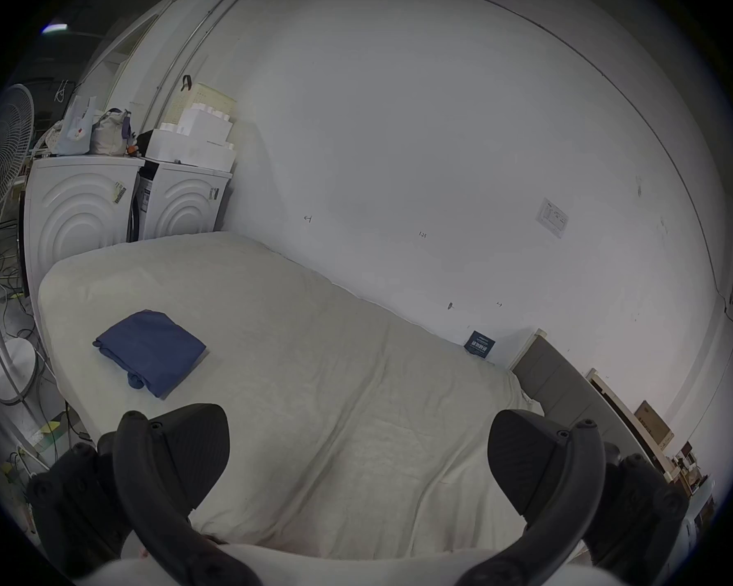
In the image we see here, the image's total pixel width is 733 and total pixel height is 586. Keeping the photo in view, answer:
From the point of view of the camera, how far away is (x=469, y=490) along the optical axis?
1.302 feet

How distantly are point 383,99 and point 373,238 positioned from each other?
2.826 ft

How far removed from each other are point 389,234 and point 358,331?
24.34 inches

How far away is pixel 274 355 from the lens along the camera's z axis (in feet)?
1.846

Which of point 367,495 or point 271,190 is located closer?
point 367,495

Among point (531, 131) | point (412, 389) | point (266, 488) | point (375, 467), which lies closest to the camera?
point (266, 488)

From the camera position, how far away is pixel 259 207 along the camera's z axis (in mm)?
1332

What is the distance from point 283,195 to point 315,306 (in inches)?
31.89

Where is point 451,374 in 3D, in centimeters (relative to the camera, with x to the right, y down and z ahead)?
(35.9, 34.0, 90.4)

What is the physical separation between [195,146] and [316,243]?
0.913 m

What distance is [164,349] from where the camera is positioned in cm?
35.7

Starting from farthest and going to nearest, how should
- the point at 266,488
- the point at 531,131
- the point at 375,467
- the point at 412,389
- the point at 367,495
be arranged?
the point at 531,131
the point at 412,389
the point at 375,467
the point at 367,495
the point at 266,488

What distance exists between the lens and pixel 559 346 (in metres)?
1.243

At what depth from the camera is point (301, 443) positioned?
379mm

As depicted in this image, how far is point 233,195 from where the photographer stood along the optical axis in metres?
1.339

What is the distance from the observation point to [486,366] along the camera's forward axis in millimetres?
1148

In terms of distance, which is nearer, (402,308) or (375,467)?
(375,467)

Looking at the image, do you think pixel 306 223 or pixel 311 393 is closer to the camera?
pixel 311 393

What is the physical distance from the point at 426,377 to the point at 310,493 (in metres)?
0.599

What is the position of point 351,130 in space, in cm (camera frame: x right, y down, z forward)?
(-8.3, -93.8, 113.8)

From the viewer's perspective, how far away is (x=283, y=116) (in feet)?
3.800

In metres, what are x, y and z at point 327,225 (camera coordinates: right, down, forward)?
(-0.222, -0.389, 1.299)

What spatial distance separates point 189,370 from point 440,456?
626 millimetres
